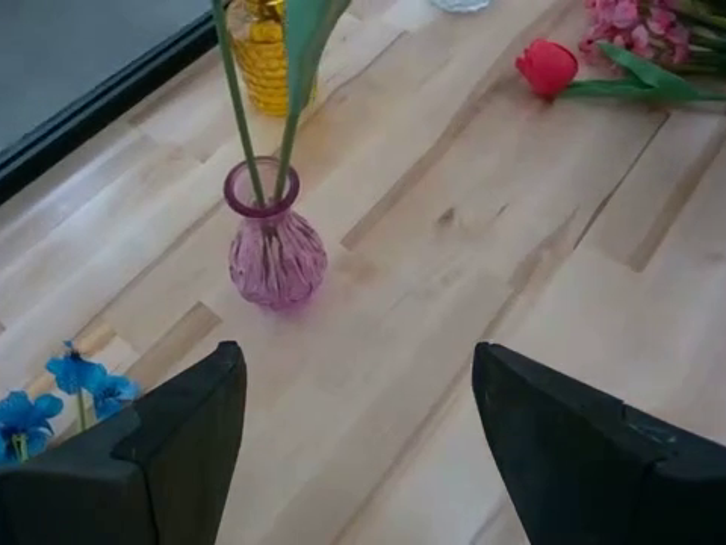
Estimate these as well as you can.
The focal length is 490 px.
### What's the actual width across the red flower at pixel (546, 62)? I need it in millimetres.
About 44mm, judging by the image.

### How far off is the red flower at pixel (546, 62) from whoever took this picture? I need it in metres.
The red flower at pixel (546, 62) sits about 0.390m away.

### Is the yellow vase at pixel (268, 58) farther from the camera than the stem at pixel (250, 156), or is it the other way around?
The more distant is the yellow vase.

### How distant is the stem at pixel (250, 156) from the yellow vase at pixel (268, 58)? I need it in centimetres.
I get 16.2cm.

